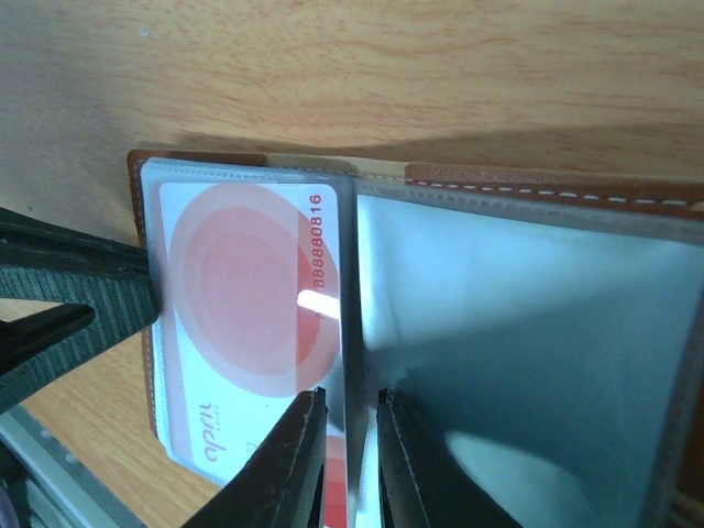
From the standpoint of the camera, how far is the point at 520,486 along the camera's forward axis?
3.26 inches

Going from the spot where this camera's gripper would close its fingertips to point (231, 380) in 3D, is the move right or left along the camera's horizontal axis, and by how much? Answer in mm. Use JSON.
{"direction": "left", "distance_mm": 32}

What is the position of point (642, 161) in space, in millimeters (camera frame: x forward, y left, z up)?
(67, -46, 16)

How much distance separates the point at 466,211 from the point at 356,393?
0.047 meters

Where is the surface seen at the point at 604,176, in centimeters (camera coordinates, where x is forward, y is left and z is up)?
(7.0, -4.2, 1.4)

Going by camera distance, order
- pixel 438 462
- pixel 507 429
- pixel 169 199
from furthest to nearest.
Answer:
pixel 169 199 → pixel 507 429 → pixel 438 462

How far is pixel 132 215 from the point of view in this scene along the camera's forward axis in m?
0.147

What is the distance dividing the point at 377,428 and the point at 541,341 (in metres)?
0.040

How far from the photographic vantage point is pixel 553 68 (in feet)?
0.233

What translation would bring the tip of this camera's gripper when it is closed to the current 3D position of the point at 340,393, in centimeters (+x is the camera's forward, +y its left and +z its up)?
(0.0, 0.2, 0.5)

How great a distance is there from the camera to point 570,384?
0.075 meters

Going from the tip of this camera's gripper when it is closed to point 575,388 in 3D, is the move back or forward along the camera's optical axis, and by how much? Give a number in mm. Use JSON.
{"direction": "back", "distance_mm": 21}

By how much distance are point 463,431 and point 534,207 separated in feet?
0.157

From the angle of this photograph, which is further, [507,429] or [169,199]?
[169,199]

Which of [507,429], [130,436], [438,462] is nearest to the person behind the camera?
[438,462]

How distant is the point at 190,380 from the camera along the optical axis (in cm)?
12.4

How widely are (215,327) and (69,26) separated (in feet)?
0.384

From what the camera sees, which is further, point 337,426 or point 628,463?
point 337,426

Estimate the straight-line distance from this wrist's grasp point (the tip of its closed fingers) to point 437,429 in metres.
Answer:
0.019

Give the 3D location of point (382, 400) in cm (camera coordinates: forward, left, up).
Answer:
(9.0, -0.7, -2.9)

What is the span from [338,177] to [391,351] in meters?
0.038

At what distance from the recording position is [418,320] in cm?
9.0

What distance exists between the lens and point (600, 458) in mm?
74

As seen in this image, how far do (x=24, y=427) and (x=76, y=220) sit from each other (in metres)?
0.194

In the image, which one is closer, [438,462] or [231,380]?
[438,462]

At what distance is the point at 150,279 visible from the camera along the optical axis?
125mm

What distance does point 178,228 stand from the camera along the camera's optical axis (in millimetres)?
114
